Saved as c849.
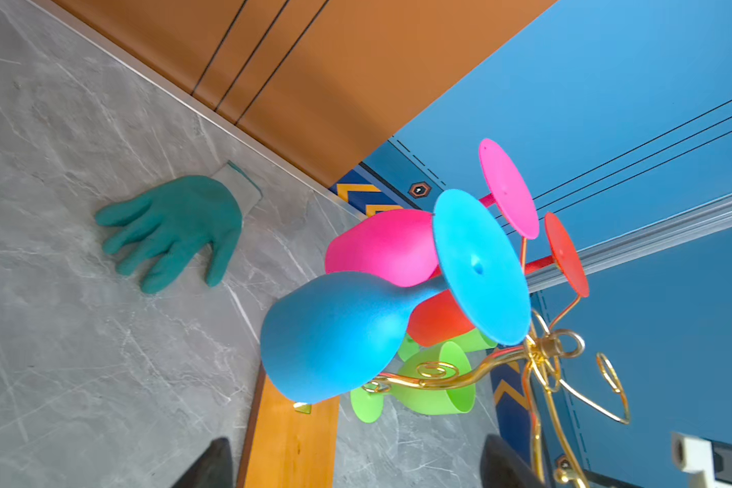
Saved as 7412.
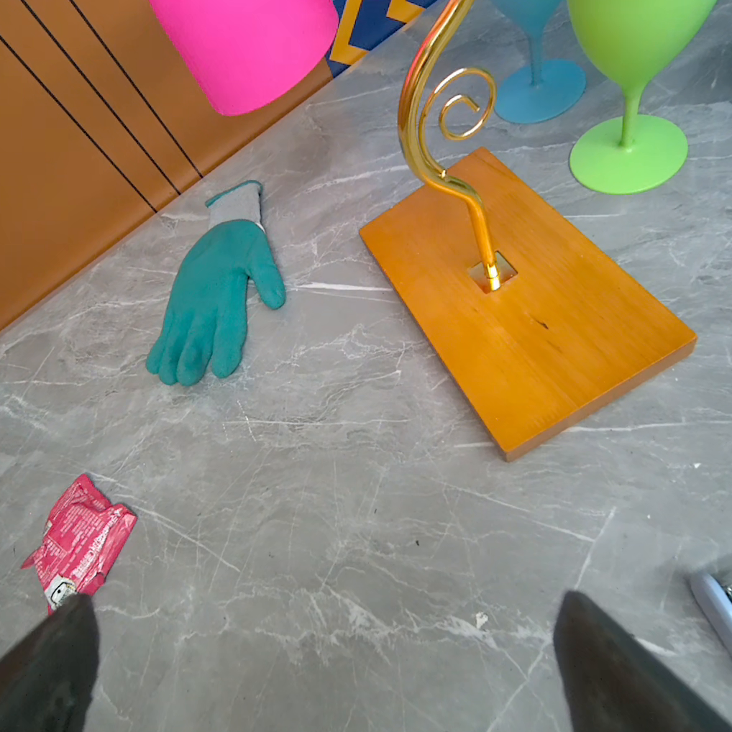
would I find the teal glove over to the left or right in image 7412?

Left

